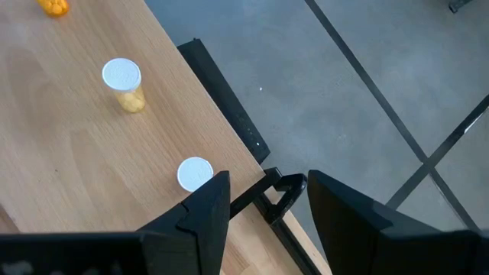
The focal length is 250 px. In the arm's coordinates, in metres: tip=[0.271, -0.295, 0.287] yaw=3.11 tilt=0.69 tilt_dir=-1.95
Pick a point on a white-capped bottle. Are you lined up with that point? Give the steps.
White-capped bottle: at (195, 174)
Going straight down, the gripper lands at: (217, 196)
Gap right in the picture ~ -0.027 m
Gap up in the picture ~ 0.012 m
Picture right, in the arm's axes = (cos(yaw), sin(yaw)) = (cos(3.11), sin(3.11)) = (-1.000, 0.032)
Picture up, in the arm's axes = (-sin(yaw), cos(yaw)) = (-0.032, -1.000)
Move = gap right * picture right + gap up * picture up = -0.027 * (-1.000, 0.032) + 0.012 * (-0.032, -1.000) = (0.027, -0.013) m
Goal = tip + move = (0.271, -0.295) + (0.027, -0.013) = (0.298, -0.308) m
Distance to move = sqrt(0.027**2 + (-0.013)**2) = 0.030 m
Lined up (within 0.02 m)? 0.030 >= 0.02, so no
